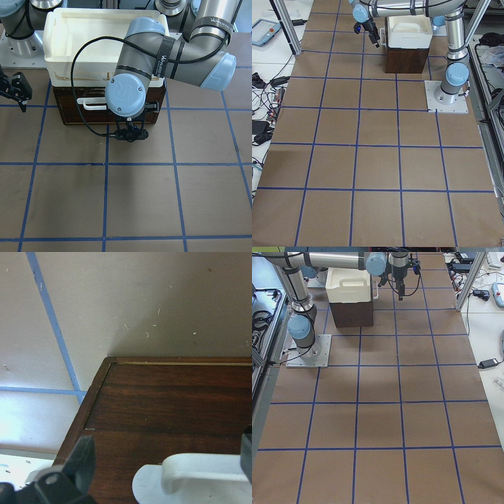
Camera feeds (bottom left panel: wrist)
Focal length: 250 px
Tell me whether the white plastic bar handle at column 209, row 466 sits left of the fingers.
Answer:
No
